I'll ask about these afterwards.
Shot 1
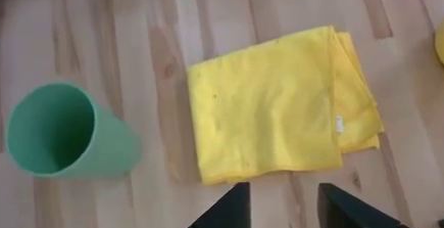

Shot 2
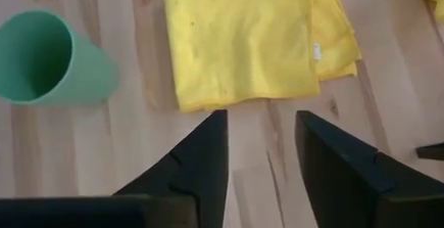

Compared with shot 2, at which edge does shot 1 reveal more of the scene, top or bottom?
Top.
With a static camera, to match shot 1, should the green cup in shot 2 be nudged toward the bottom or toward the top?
Toward the bottom.
